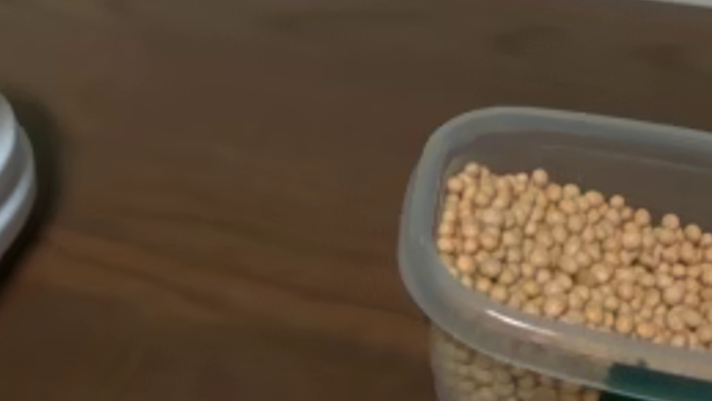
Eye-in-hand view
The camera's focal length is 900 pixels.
Q: please estimate depth for the surface at (188, 265)
a) 35.7 cm
b) 18.6 cm
c) 131.1 cm
d) 68.4 cm
A: a) 35.7 cm
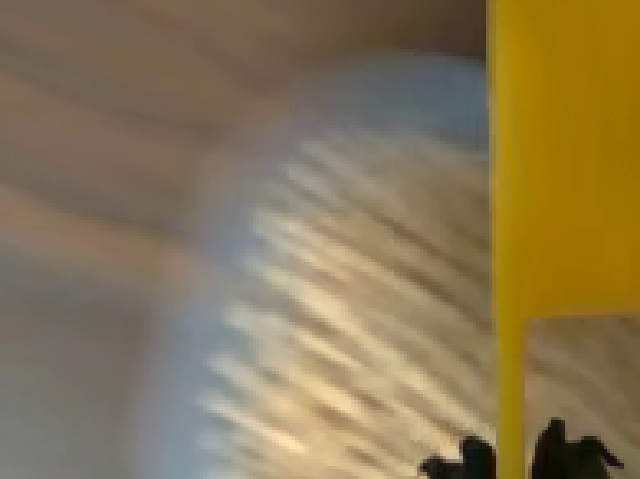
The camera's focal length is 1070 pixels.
Q: please estimate depth for the surface at (8, 264)
a) 12.6 cm
b) 26.1 cm
c) 18.1 cm
A: b) 26.1 cm
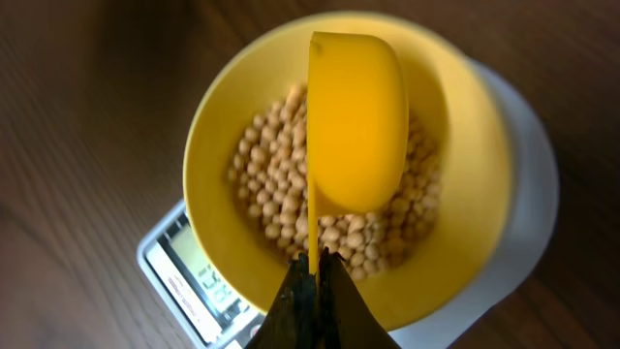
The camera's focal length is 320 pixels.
Q: please estimate depth for the surface at (71, 263)
a) 43.8 cm
b) 21.2 cm
A: b) 21.2 cm
